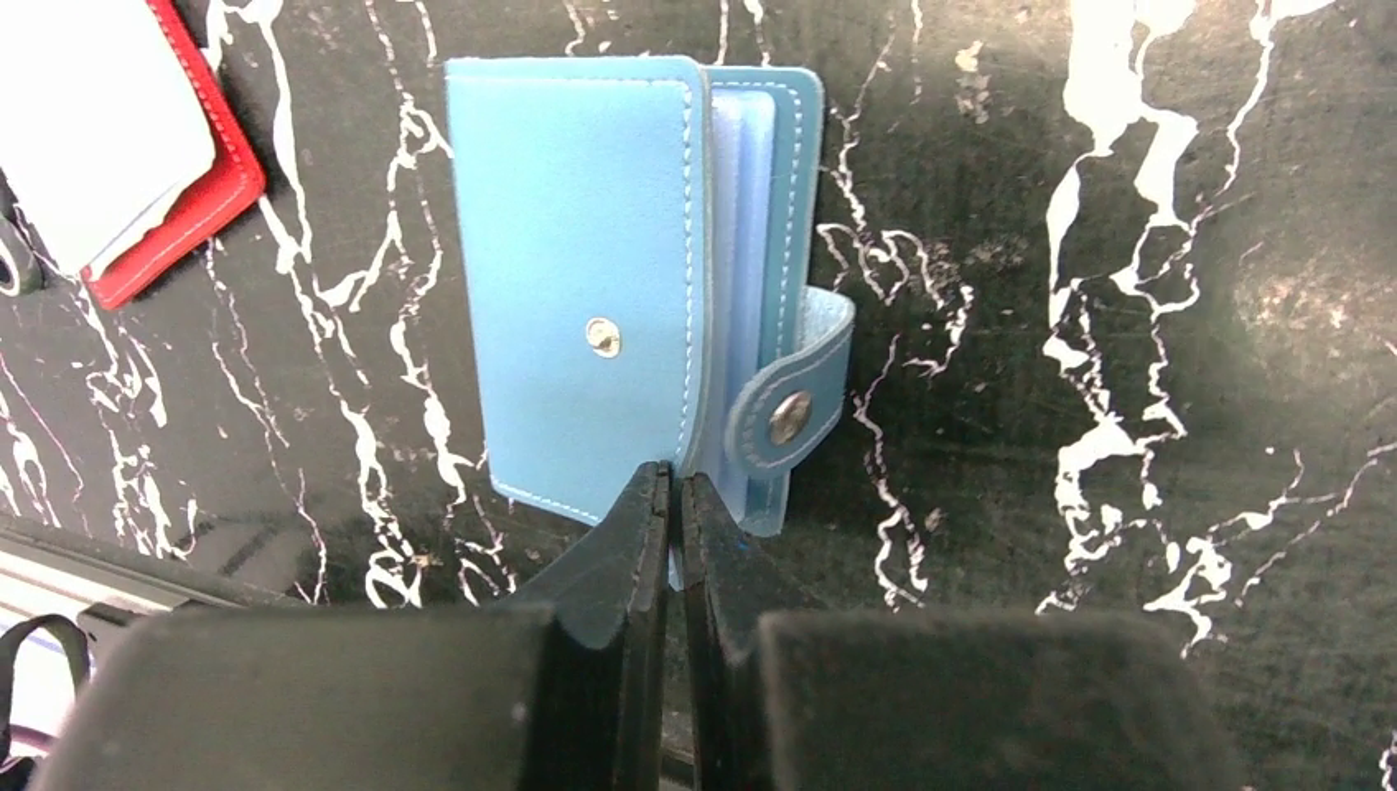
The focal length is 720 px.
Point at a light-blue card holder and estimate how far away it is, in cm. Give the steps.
Pixel: (661, 341)
Edges: (645, 57), (657, 459)
Apparent size = sqrt((657 - 645)^2 + (459 - 57)^2) = 402 px
True size ≈ 7.3 cm
Depth = focal length * true size / apparent size = 720 * 7.3 / 402 = 13.1 cm
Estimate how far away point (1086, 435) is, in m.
0.141
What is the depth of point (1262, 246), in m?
0.119
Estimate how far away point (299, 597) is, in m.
0.280
